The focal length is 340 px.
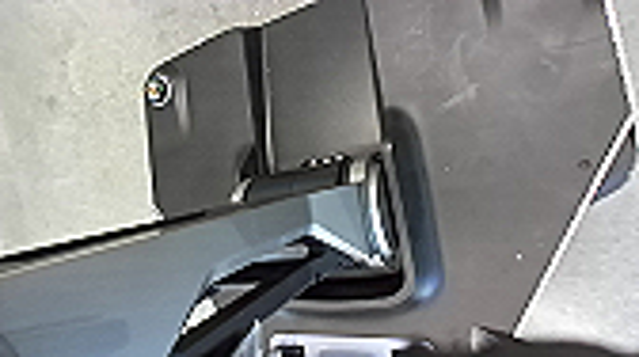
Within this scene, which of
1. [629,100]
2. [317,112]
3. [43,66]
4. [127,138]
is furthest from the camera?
[43,66]

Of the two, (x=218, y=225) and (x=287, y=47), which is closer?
(x=218, y=225)

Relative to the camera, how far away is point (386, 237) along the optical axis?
13.32 inches

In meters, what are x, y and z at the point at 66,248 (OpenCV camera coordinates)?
(-0.114, 0.032, 0.155)

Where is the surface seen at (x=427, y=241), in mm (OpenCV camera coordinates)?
(118, 68, 370)

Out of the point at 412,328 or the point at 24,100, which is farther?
the point at 24,100

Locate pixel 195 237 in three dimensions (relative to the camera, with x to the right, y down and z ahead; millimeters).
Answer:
(-61, 29, 170)

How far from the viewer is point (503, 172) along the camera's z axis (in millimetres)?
353

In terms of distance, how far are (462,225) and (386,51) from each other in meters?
0.219

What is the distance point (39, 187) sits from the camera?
1.218 m

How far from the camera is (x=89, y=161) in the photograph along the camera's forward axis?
1089 millimetres

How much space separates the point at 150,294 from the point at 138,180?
97.2cm

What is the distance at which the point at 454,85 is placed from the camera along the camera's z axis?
37.6 cm

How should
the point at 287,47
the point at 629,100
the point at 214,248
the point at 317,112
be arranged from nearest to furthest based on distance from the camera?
the point at 214,248 → the point at 629,100 → the point at 317,112 → the point at 287,47

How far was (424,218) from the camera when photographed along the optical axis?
1.216 feet

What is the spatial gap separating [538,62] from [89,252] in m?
0.402

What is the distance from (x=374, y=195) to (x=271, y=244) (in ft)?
0.476

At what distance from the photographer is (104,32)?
0.994 metres

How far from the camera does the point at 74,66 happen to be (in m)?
1.065

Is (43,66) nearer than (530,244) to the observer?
No

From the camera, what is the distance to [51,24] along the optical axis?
1.088 meters

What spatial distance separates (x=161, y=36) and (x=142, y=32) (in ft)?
0.237

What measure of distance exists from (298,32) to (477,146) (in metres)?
0.317
